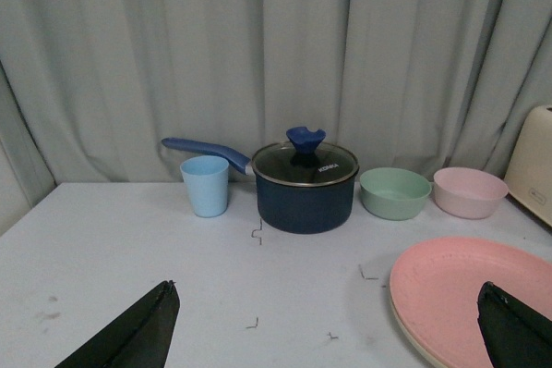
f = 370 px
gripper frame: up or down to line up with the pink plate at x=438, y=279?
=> Down
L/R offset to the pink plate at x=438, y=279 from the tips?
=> Right 18.2cm
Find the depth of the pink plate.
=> 46.2cm
